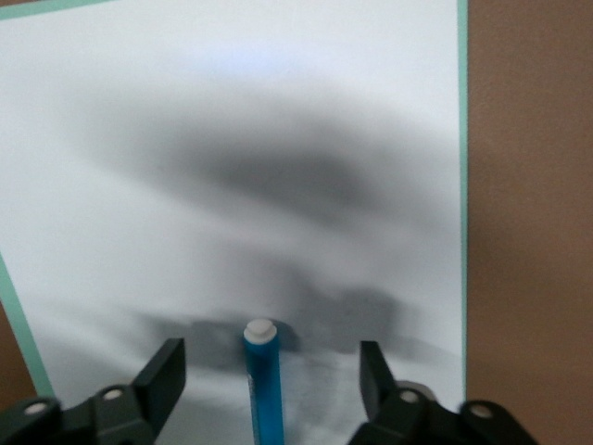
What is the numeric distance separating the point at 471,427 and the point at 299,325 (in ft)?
0.292

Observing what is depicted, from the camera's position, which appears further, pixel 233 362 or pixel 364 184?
pixel 233 362

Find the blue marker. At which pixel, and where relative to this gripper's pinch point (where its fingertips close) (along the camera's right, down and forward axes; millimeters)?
(264, 389), offset (-5, 17, 2)

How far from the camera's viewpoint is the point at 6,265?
0.169 metres

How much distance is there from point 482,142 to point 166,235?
14.2cm

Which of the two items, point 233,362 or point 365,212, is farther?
point 233,362

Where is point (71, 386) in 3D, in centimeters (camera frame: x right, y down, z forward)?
(-11.9, 8.5, 18.6)

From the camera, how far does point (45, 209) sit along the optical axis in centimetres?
16.0

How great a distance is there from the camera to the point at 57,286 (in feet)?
0.559

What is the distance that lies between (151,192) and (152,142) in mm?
22

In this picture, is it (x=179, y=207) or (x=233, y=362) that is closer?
(x=179, y=207)

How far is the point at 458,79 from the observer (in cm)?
14.0

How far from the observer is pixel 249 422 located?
0.616 feet

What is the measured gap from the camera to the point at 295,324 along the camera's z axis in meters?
0.171

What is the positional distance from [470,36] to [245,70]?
88 millimetres

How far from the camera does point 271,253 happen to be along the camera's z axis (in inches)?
6.37

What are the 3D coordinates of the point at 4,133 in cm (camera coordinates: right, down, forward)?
(-12.6, -3.9, 15.2)

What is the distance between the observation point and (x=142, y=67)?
14.3 centimetres
